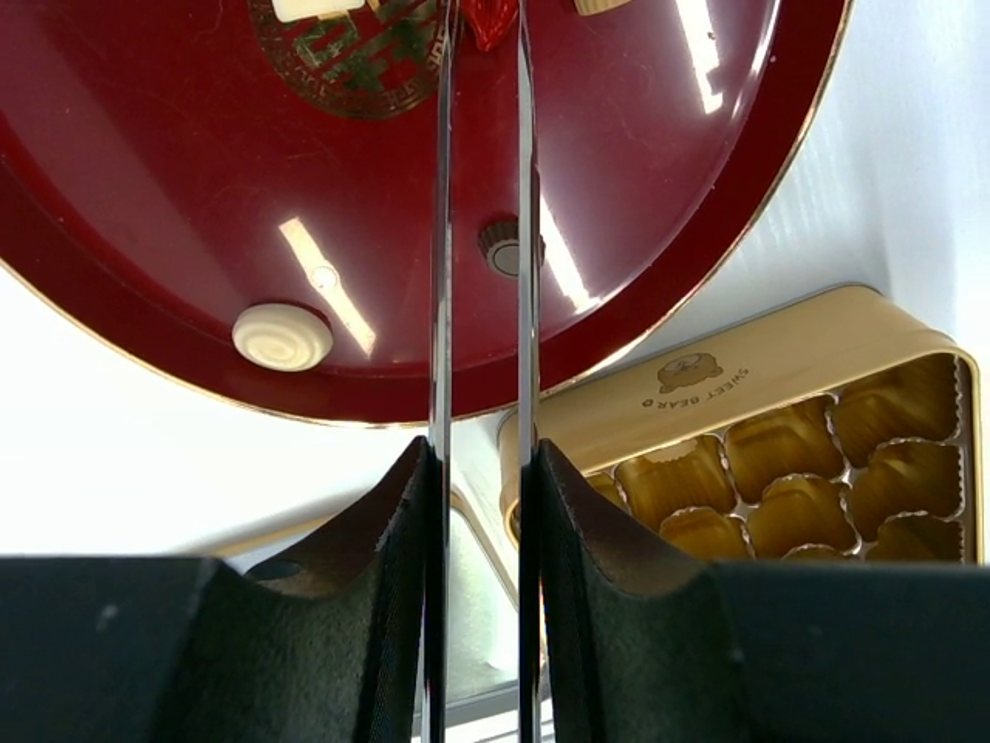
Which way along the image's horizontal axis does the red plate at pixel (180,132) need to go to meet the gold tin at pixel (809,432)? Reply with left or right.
right
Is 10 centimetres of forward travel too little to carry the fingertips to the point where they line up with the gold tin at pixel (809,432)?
no
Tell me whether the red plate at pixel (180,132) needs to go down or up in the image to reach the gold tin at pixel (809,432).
down
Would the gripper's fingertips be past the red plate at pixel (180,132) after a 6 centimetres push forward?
no
